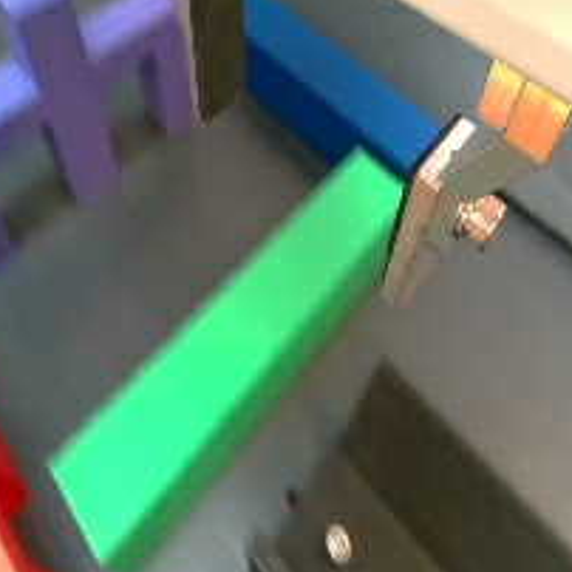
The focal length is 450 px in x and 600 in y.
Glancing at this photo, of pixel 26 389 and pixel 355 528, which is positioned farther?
pixel 26 389

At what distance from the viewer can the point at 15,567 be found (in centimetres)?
13.2

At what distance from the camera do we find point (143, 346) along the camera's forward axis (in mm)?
239

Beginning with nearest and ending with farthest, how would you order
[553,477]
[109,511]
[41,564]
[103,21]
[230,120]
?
[109,511]
[41,564]
[553,477]
[103,21]
[230,120]

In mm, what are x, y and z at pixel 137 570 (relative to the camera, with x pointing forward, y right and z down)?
(193, -65, 93)

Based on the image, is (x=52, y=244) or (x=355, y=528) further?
(x=52, y=244)

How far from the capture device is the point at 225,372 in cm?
19.5

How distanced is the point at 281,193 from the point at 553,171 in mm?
170

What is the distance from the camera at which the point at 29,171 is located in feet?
0.960

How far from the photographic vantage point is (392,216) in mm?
241

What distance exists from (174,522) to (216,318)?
2.79 inches

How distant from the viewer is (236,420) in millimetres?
199

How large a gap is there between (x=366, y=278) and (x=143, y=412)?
0.134 meters

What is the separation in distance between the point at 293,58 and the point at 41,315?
0.651 feet

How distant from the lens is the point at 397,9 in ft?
1.067

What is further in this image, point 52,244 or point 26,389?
point 52,244

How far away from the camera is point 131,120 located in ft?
1.043

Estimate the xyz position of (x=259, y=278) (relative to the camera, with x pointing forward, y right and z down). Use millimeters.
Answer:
(218, -13, -3)

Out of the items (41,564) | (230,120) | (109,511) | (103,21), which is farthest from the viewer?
(230,120)

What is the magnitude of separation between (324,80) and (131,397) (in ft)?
0.624

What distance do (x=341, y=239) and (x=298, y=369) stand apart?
5.6 centimetres

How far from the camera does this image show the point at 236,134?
316 mm

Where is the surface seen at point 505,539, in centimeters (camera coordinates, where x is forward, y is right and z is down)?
(17.9, 8.6, 7.5)
